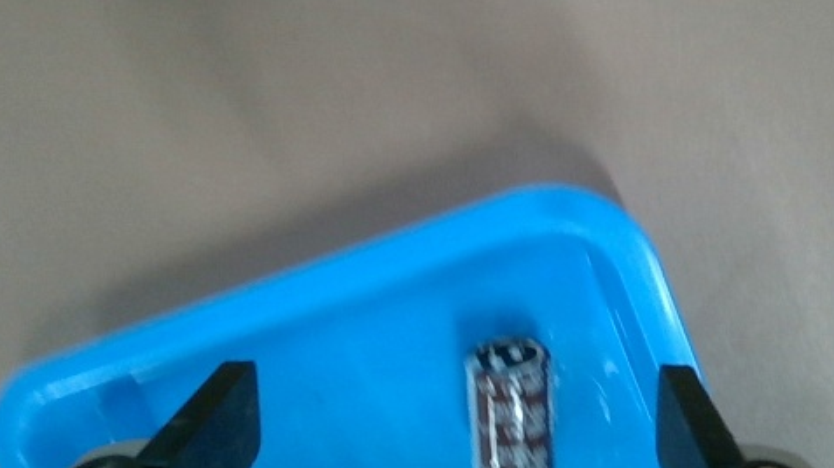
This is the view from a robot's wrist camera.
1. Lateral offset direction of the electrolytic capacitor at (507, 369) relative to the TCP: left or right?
I'd say right.
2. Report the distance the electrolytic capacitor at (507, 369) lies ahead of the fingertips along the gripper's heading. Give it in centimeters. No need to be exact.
That'd be 6 centimeters.
